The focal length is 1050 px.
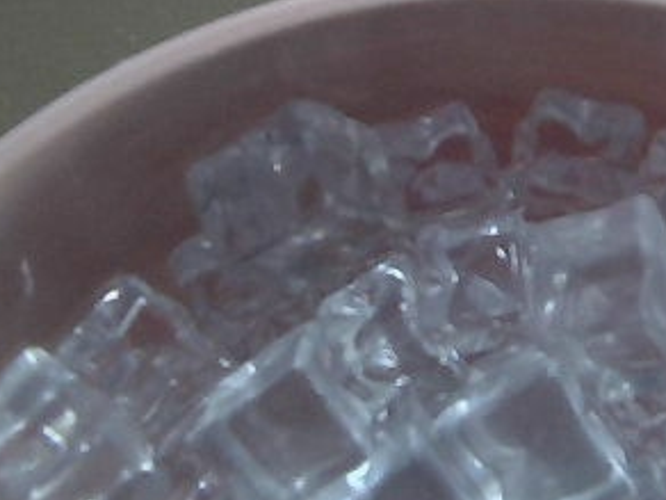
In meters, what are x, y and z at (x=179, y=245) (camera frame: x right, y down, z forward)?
(-0.025, -0.001, 0.176)

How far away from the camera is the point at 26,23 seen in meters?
0.230

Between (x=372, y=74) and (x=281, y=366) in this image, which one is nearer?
(x=372, y=74)

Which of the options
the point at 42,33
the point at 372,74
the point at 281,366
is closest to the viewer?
the point at 372,74

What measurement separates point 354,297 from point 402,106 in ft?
0.105

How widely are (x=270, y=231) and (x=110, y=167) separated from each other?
3.3cm

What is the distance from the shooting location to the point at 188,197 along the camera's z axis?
168 millimetres

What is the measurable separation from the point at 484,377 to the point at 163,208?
5.6cm

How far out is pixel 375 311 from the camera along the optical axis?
171mm

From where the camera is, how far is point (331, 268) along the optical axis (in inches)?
6.80

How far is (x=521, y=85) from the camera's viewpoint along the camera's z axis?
158 mm

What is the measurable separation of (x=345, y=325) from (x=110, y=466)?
42mm

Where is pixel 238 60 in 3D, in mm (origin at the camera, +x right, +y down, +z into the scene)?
(-12, -23, 130)

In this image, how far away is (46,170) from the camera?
135mm

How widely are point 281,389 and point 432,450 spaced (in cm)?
2.5

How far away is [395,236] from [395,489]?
3.9 cm

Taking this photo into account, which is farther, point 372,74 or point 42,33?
point 42,33

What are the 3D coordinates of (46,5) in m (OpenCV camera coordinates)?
(-0.060, -0.052, 0.229)

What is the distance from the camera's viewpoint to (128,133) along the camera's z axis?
5.48 inches

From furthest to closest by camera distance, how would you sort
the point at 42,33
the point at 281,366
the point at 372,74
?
1. the point at 42,33
2. the point at 281,366
3. the point at 372,74

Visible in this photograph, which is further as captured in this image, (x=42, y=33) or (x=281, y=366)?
(x=42, y=33)

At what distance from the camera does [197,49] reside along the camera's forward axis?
123 mm

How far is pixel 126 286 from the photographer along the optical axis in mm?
176
